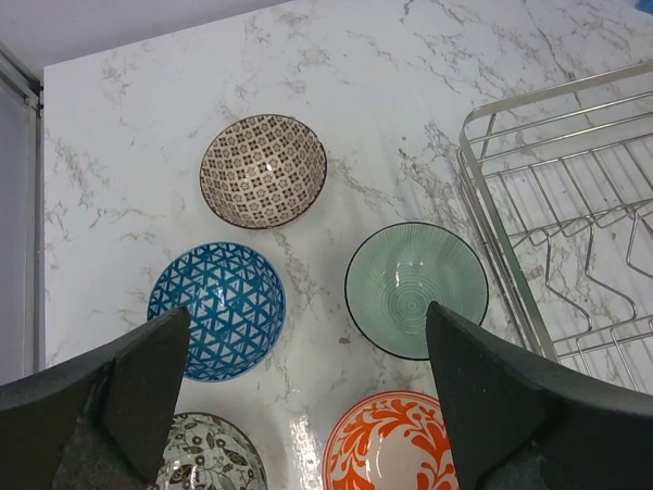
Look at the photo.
Need the left-right offset of the grey patterned bowl at (212, 477) wrt the fingertips. Roughly is fine.

Left: 3 in.

How much lateral travel brings the tool tip in line with the rack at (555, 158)? Roughly is fine.

Right: 10 in.

If the gripper moves 5 in in the direction it points, is it still short of the rack, or not?

Yes.

Tool tip moves 3 in along its heading. Still short of the pale teal-green bowl at (410, 265) afterwards?

Yes.

I need to line up with the pale teal-green bowl at (410, 265). How far sideways? Roughly is fine.

Right: 4 in.

Would the gripper have to move left or right to meet the orange bowl at (388, 469)?

Right.

